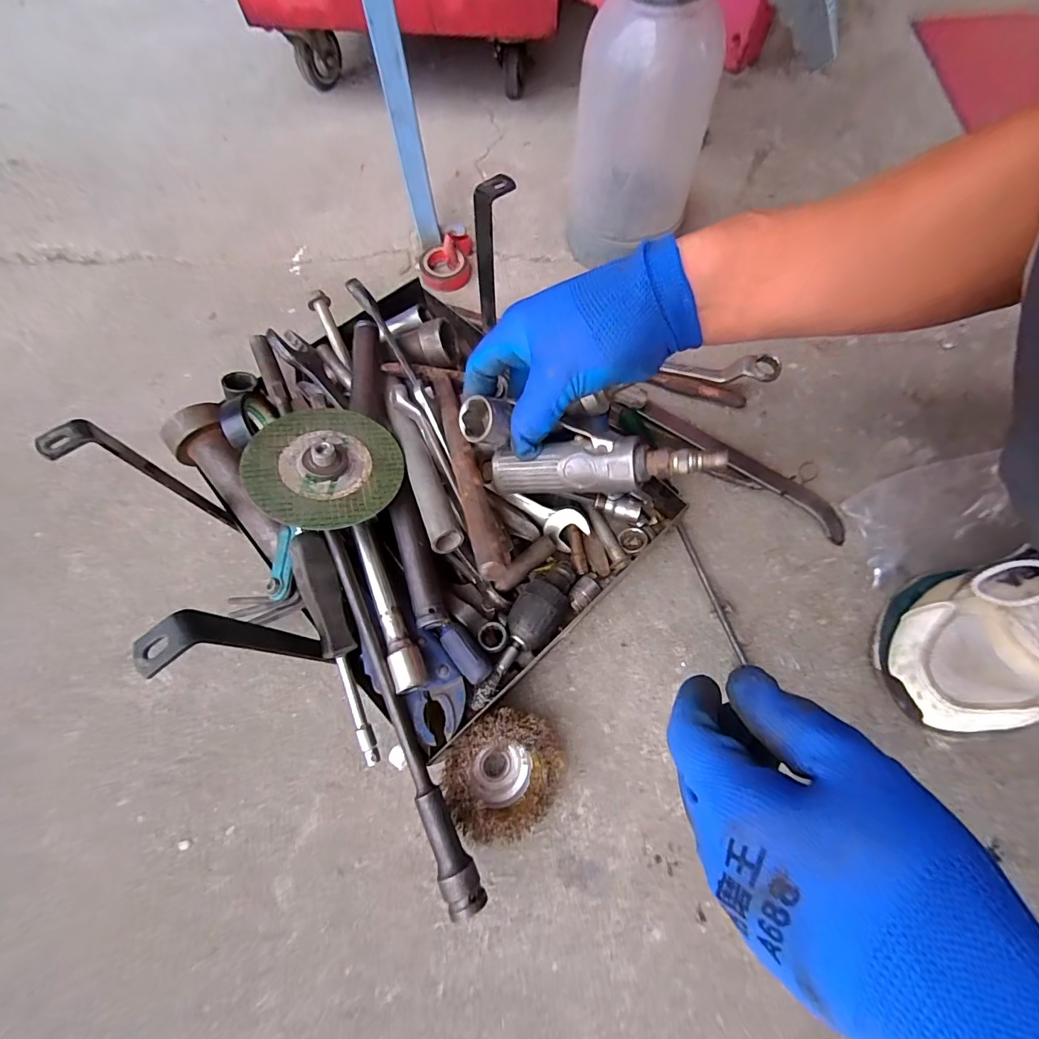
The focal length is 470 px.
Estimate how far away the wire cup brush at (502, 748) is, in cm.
31.6
